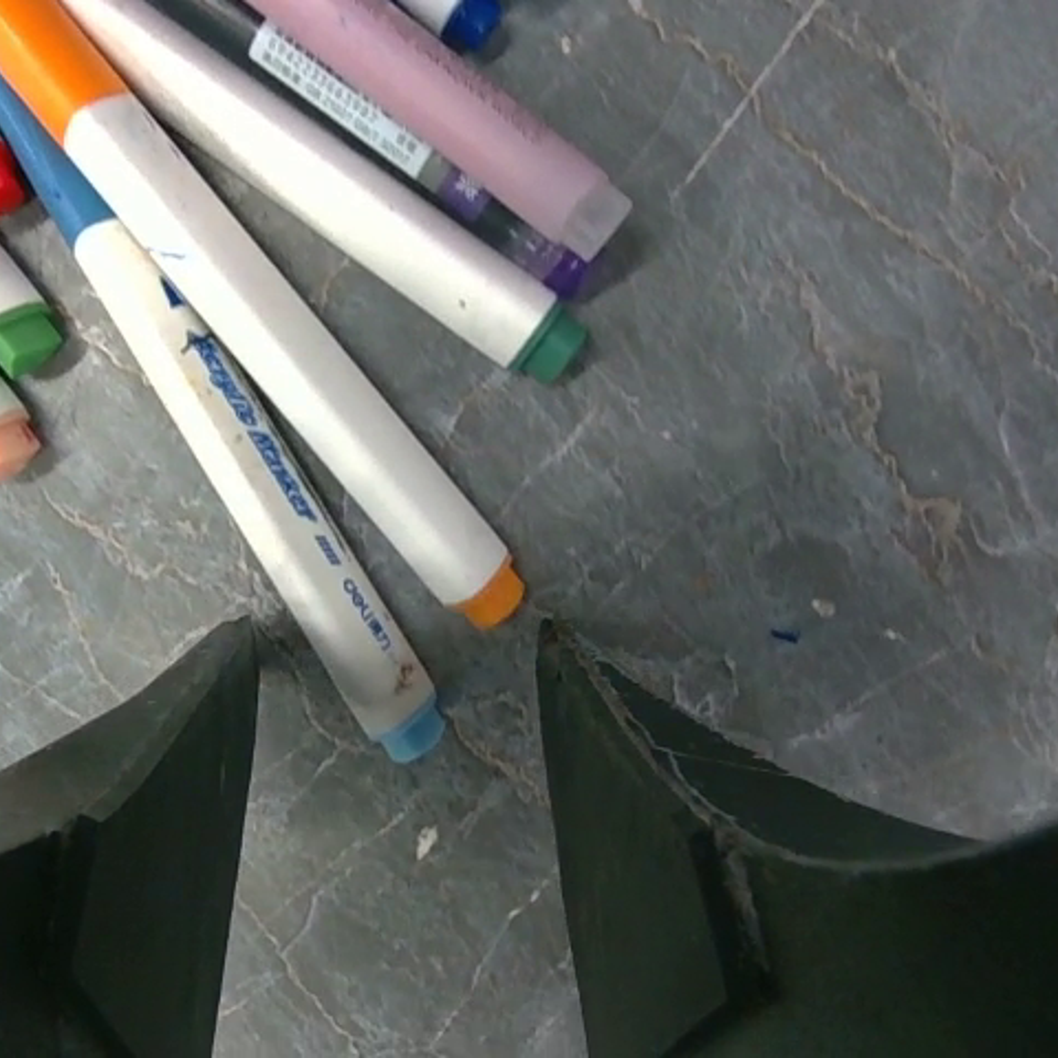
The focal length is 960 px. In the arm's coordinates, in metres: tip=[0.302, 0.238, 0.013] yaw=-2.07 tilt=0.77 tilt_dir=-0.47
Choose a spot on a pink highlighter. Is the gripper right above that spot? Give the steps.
Pink highlighter: pixel (565, 188)
Spot straight below the gripper: (397, 639)
Error right in the image ≈ 0.023 m
Error up in the image ≈ 0.064 m
Image right, in the arm's axes = (cos(yaw), sin(yaw)) = (cos(-2.07), sin(-2.07)) = (-0.479, -0.878)
Image up, in the arm's axes = (-sin(yaw), cos(yaw)) = (0.878, -0.479)
Move = error right × image right + error up × image up = 0.023 × (-0.479, -0.878) + 0.064 × (0.878, -0.479) = (0.045, -0.051) m
New position = tip + move = (0.302, 0.238) + (0.045, -0.051) = (0.347, 0.187) m
Length of the move = √(0.045² + (-0.051)²) = 0.068 m
Lined up (within 0.02 m)? 0.068 ≥ 0.02, so no
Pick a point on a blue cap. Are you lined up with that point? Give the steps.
Blue cap: pixel (78, 208)
Spot straight below the gripper: (397, 639)
Error right in the image ≈ -0.046 m
Error up in the image ≈ 0.065 m
Image right, in the arm's axes = (cos(yaw), sin(yaw)) = (cos(-2.07), sin(-2.07)) = (-0.479, -0.878)
Image up, in the arm's axes = (-sin(yaw), cos(yaw)) = (0.878, -0.479)
Move = error right × image right + error up × image up = -0.046 × (-0.479, -0.878) + 0.065 × (0.878, -0.479) = (0.079, 0.009) m
New position = tip + move = (0.302, 0.238) + (0.079, 0.009) = (0.381, 0.247) m
Length of the move = √(0.079² + 0.009²) = 0.080 m
Lined up (within 0.02 m)? 0.080 ≥ 0.02, so no
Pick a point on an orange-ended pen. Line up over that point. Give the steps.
Orange-ended pen: pixel (162, 175)
Spot straight below the gripper: (397, 639)
Error right in the image ≈ -0.033 m
Error up in the image ≈ 0.069 m
Image right, in the arm's axes = (cos(yaw), sin(yaw)) = (cos(-2.07), sin(-2.07)) = (-0.479, -0.878)
Image up, in the arm's axes = (-sin(yaw), cos(yaw)) = (0.878, -0.479)
Move = error right × image right + error up × image up = -0.033 × (-0.479, -0.878) + 0.069 × (0.878, -0.479) = (0.076, -0.004) m
New position = tip + move = (0.302, 0.238) + (0.076, -0.004) = (0.378, 0.234) m
Length of the move = √(0.076² + (-0.004)²) = 0.076 m
Lined up to begin with (within 0.02 m)? 0.076 ≥ 0.02, so no
